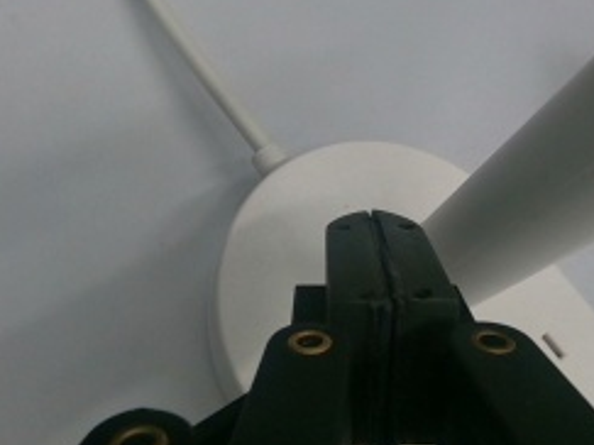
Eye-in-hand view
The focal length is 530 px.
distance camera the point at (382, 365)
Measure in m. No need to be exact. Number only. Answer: 0.08
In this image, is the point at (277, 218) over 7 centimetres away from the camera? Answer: yes
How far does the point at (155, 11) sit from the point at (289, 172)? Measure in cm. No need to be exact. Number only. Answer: 9
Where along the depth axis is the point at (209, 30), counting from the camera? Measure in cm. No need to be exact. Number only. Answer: 20
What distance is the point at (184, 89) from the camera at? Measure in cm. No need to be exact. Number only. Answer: 19
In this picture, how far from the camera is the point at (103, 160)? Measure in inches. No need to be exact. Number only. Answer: 7
